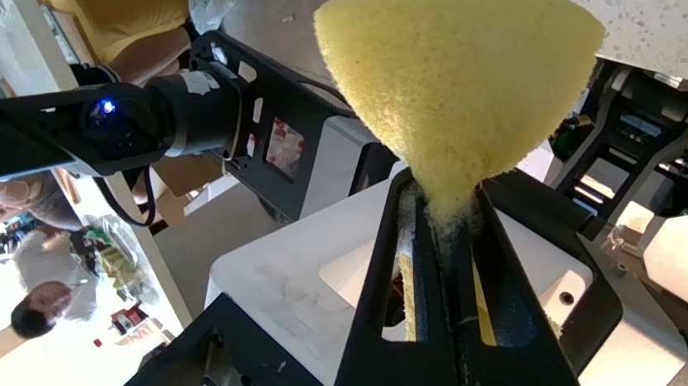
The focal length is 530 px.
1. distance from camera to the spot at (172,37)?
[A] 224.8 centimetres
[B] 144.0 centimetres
A
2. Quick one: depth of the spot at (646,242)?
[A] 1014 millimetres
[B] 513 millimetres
A
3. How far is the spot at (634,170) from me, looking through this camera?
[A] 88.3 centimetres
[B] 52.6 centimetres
A
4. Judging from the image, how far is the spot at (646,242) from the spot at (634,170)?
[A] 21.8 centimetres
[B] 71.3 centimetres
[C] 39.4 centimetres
A
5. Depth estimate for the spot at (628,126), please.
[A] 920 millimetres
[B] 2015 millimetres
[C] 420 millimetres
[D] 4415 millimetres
A
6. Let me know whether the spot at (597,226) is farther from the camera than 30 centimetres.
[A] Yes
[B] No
A
